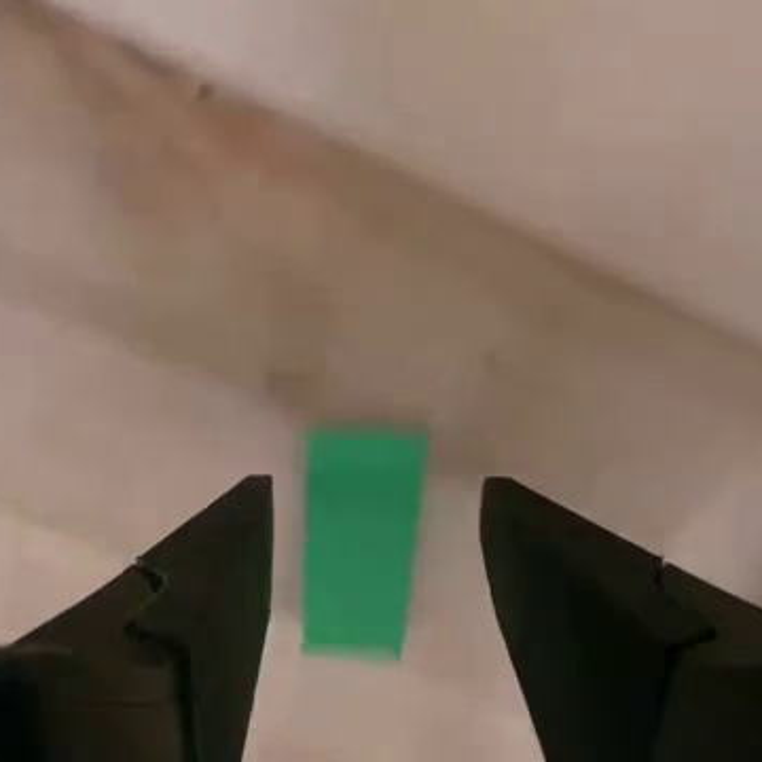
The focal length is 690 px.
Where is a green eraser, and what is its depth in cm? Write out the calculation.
Location: (365, 458)
Edge pixels: (307, 536), (415, 546)
Size in the image = sqrt((415 - 307)^2 + (546 - 536)^2) = 108 px
Physical size: about 1.9 cm
Depth = focal length * physical size / size in the image = 690 * 1.9 / 108 = 12.1 cm
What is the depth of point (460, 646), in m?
0.13
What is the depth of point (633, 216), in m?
0.09
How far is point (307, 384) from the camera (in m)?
0.11
